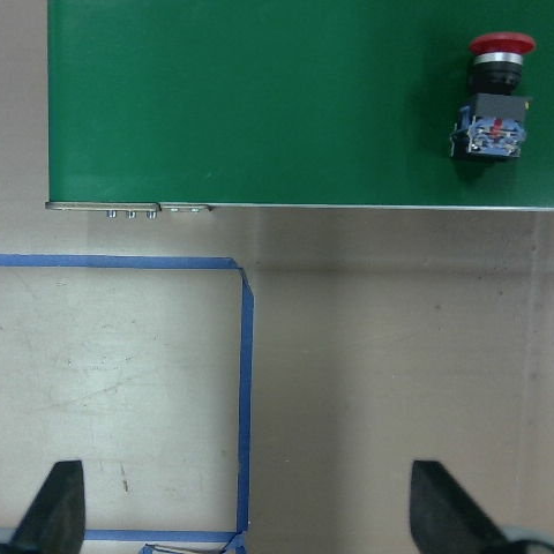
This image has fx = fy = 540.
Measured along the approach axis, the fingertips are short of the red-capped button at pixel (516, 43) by 8 in.
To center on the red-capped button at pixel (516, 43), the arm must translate right.
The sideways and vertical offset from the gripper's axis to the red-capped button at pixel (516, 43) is 7 in right and 7 in up.
